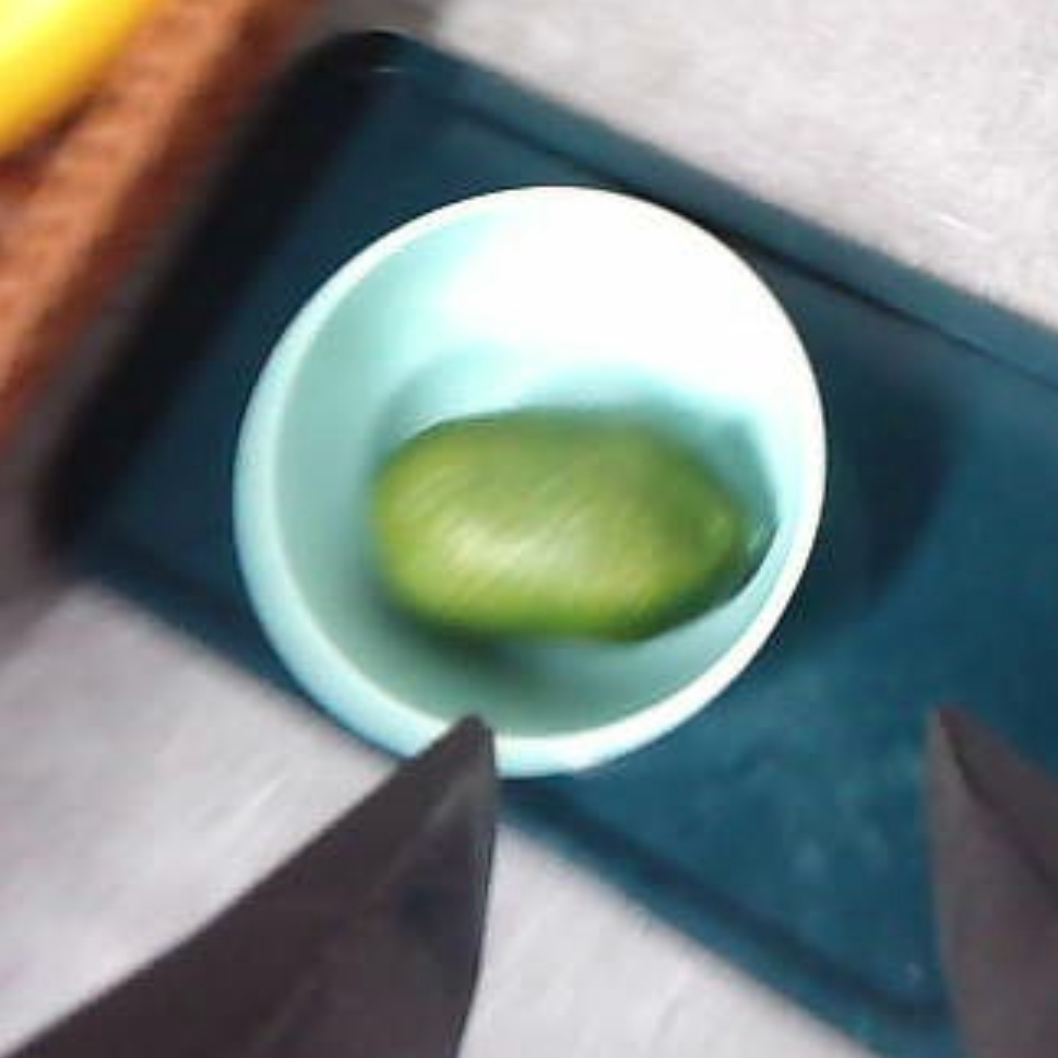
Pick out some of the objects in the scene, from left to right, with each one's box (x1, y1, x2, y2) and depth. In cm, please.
1. light green bowl: [236, 187, 825, 776], 33.8 cm
2. green avocado: [370, 409, 760, 642], 30.2 cm

